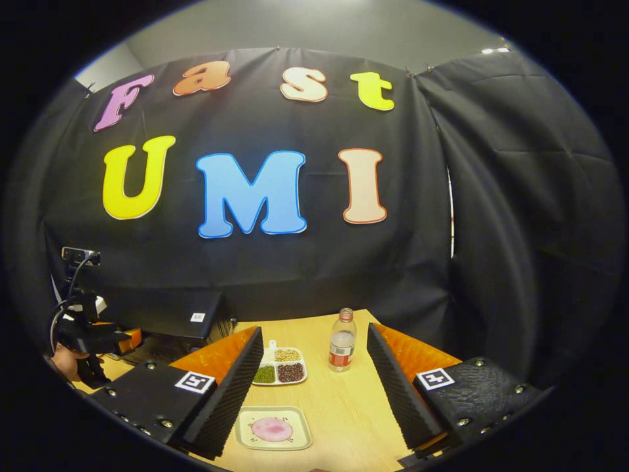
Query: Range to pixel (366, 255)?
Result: 743 mm.
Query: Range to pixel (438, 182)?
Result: 745 mm.
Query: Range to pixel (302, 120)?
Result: 622 mm.
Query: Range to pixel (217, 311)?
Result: 456 mm.
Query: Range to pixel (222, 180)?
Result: 584 mm.
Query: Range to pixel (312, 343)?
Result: 568 mm.
